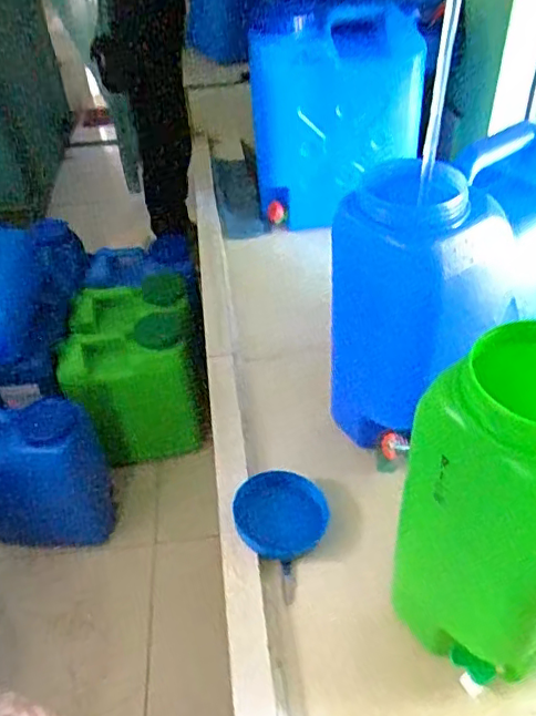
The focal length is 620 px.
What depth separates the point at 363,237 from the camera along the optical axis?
72.1 centimetres

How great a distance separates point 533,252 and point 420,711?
53.4 cm

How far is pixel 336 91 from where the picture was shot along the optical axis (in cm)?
129.1

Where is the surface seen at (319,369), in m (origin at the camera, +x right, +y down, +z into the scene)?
(0.090, 0.020, 1.086)

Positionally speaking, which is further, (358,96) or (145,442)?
(145,442)

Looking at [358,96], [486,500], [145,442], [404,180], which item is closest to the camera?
[486,500]

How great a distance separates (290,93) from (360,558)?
0.955m

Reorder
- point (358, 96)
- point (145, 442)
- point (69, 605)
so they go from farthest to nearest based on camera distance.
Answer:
point (145, 442) → point (69, 605) → point (358, 96)

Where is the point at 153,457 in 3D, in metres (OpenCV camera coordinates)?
(-0.325, 0.281, 1.769)

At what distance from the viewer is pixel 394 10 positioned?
1.191 metres

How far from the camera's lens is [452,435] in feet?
1.607

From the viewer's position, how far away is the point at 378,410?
2.837 ft

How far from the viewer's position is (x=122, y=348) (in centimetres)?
163.2

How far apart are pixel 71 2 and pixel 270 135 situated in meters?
1.618

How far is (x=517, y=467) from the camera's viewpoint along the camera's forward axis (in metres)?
0.455

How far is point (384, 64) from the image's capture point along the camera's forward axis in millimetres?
1251

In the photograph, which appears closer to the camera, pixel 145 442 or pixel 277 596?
pixel 277 596

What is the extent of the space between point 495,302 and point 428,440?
0.293m

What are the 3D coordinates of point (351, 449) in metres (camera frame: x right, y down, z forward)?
(0.135, 0.147, 1.004)

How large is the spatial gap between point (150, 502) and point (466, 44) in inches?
51.82

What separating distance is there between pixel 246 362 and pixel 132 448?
77.7 cm

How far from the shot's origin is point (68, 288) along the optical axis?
189.7cm

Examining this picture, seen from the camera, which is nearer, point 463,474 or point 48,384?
point 463,474
